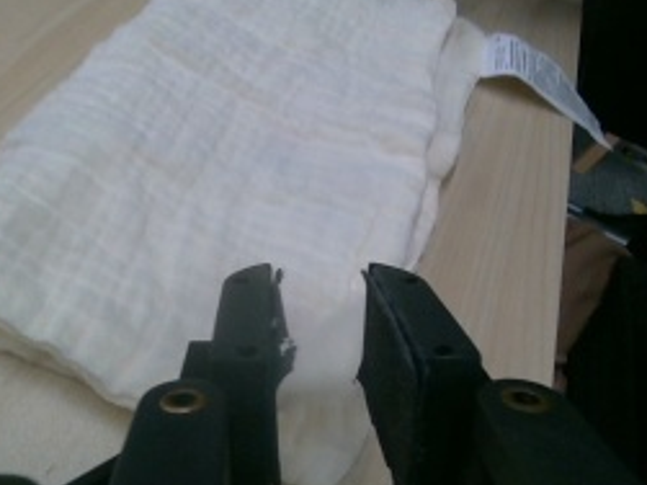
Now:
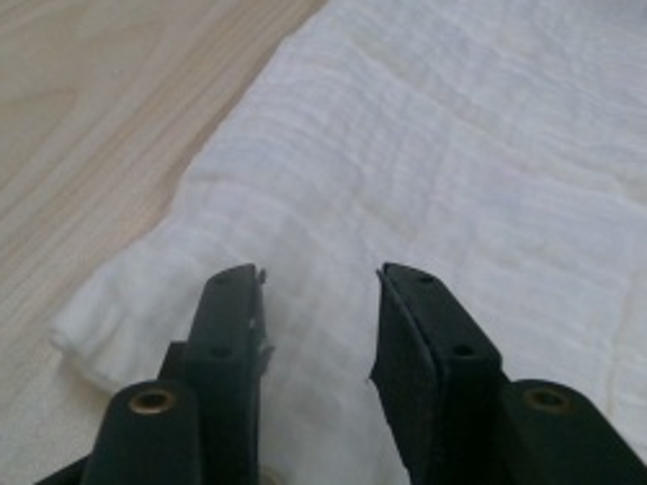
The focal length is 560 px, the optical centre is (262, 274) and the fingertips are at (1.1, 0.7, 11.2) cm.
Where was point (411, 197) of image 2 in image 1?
[189, 153]
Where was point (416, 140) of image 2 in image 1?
[201, 114]
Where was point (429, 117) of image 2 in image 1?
[214, 97]
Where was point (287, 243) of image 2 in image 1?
[73, 186]
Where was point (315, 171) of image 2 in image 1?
[100, 134]
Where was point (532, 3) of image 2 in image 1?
[320, 13]
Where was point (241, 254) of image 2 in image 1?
[31, 193]
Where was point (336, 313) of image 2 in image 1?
[115, 236]
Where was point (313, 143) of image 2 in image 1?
[101, 115]
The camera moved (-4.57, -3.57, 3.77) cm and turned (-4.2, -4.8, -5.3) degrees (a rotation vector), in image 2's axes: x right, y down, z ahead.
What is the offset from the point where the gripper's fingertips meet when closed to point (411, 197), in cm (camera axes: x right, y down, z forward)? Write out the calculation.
In image 1: (189, 153)
Lens distortion: small
Corrected for the turn = (189, 153) rotated by (4.2, 4.8, 5.3) degrees = (249, 106)
Shift in x = 249 − 411 = -162 px
Pixels from centre = 249 − 262 = -13 px
Depth = (focal length × move right − pixels from centre × move ahead) ÷ shift = (560 × (-4.57) − (-13) × 3.77) ÷ (-162) = (-2559.2 − (-49.01)) ÷ (-162) = -2510.19 ÷ (-162) = 15.5 cm
Right of the camera = (x − centre x) × depth ÷ focal length = (411 − 262) × 15.5 ÷ 560 = 4.1 cm
Down from the camera = (y − centre y) × depth ÷ focal length = (197 − 274) × 15.5 ÷ 560 = -2.1 cm
Offset = (right, down, depth) − fingertips = (4.1, -2.1, 15.5) − (1.1, 0.7, 11.2) = (3.0, -2.8, 4.3) cm
Is that point where the fingertips would close? no
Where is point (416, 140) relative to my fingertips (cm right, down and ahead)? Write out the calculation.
In image 1: (201, 114)
Lens distortion: small
Corrected for the turn = (201, 114) rotated by (4.2, 4.8, 5.3) degrees = (264, 67)
Shift in x = 264 − 416 = -152 px
Pixels from centre = 264 − 262 = 2 px
Depth = (focal length × move right − pixels from centre × move ahead) ÷ shift = (560 × (-4.57) − 2 × 3.77) ÷ (-152) = (-2559.2 − 7.54) ÷ (-152) = -2566.74 ÷ (-152) = 16.9 cm
Right of the camera = (x − centre x) × depth ÷ focal length = (416 − 262) × 16.9 ÷ 560 = 4.6 cm
Down from the camera = (y − centre y) × depth ÷ focal length = (140 − 274) × 16.9 ÷ 560 = -4.0 cm
Offset = (right, down, depth) − fingertips = (4.6, -4.0, 16.9) − (1.1, 0.7, 11.2) = (3.5, -4.7, 5.7) cm
Is that point where the fingertips would close? no
